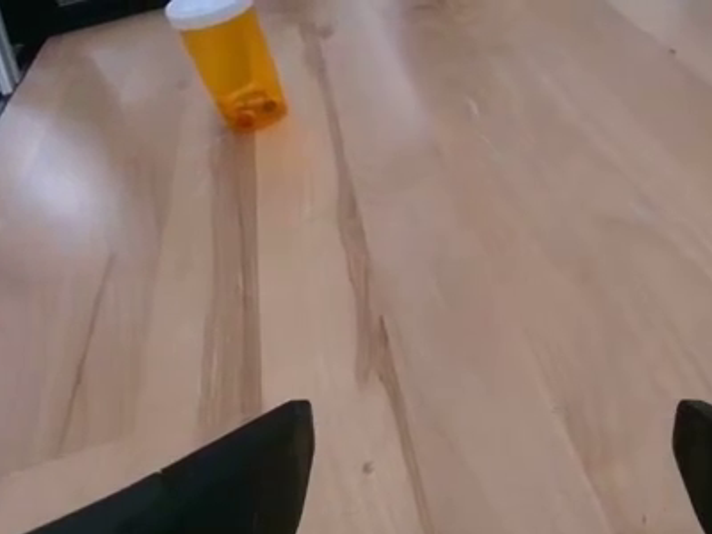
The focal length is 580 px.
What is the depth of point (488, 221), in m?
0.244
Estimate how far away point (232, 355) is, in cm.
21.6
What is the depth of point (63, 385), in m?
0.219
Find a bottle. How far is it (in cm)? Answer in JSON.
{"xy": [218, 25], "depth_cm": 28.6}
